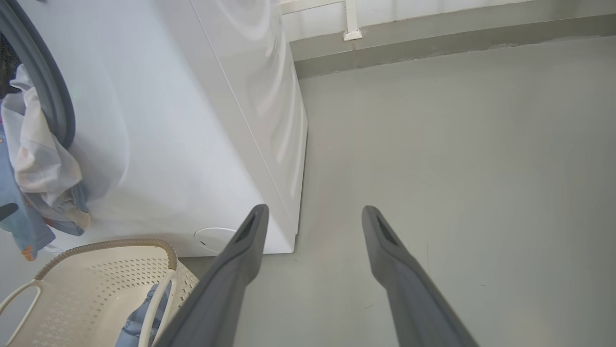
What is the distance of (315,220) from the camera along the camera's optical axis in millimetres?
420

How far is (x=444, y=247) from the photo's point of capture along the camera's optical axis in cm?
33.9

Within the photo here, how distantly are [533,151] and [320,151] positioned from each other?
1.262ft

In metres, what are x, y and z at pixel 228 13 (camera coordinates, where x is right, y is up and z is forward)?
(-0.072, 0.145, 0.214)

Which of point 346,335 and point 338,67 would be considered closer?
point 346,335

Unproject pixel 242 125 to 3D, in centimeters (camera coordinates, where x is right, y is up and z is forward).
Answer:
(-6.3, 4.5, 23.0)

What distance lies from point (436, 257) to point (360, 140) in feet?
0.882

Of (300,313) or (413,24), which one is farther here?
(413,24)

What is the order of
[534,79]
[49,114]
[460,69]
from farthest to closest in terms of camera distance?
[460,69], [534,79], [49,114]

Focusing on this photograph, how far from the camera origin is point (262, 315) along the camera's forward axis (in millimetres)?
343

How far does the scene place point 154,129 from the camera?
202mm

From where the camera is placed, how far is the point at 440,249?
13.39 inches

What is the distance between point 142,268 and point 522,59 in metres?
0.933

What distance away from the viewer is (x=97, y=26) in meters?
0.143

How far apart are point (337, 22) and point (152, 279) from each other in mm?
814

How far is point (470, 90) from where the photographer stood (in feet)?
1.735

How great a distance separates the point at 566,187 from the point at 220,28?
0.517 metres

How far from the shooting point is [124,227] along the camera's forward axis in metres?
0.357

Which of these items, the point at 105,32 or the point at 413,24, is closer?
the point at 105,32

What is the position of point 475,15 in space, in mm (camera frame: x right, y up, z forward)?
(482, 448, 657)

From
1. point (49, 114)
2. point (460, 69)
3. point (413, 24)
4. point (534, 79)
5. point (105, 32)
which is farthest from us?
point (413, 24)

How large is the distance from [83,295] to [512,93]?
897 millimetres

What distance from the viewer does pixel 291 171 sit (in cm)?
39.8
